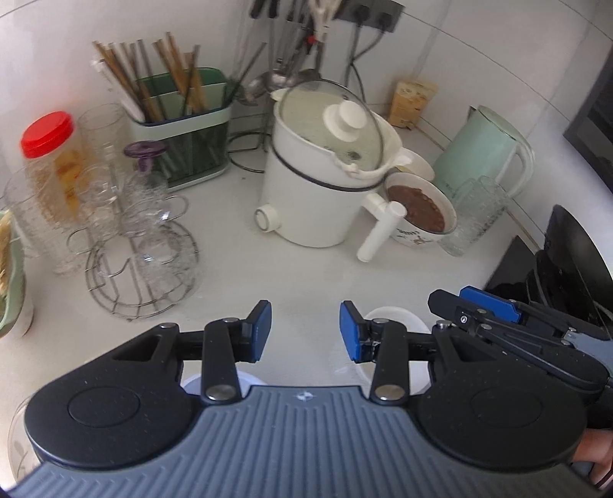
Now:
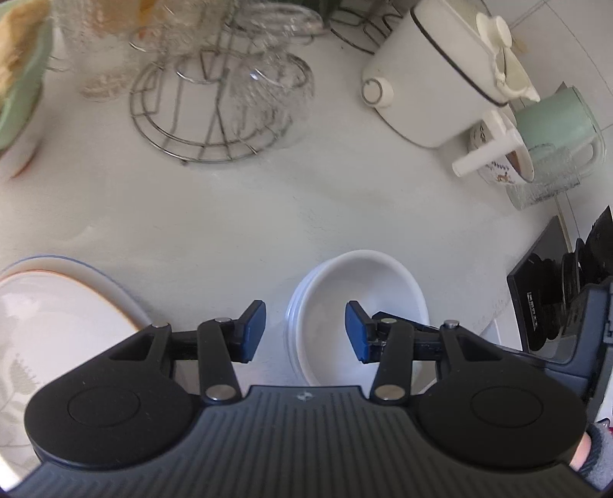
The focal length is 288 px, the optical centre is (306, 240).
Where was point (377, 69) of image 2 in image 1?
[264, 195]
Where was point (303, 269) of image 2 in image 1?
hidden
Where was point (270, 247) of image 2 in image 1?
[196, 371]
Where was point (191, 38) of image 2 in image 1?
[109, 227]
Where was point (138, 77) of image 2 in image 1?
[87, 257]
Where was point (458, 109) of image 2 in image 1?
[333, 209]
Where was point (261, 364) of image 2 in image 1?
hidden
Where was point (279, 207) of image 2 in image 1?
hidden
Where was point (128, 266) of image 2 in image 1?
hidden
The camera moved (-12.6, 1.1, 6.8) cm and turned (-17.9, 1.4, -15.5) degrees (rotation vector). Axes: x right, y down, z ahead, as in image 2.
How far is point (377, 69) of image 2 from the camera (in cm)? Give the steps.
Match in image 1: (264, 195)
Lens distortion: too large to triangulate
Depth ≈ 31.0 cm
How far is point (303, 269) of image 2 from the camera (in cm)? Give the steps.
Match in image 1: hidden, so can't triangulate
Depth ≈ 24.8 cm
